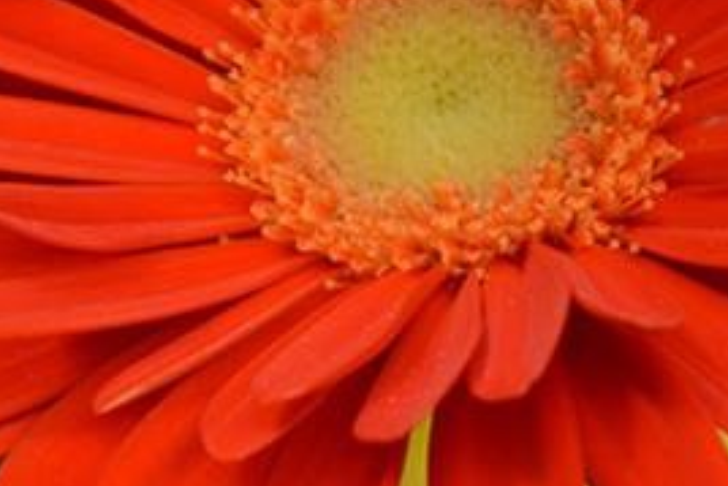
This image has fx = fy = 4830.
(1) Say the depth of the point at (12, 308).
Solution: About 10.5 inches.
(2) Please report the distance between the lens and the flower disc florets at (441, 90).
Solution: About 12.1 inches.
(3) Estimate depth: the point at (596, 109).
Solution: About 11.7 inches.
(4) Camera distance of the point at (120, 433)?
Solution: About 10.7 inches.
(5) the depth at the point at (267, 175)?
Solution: About 11.4 inches.
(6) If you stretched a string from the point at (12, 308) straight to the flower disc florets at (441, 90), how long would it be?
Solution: About 1.9 inches.
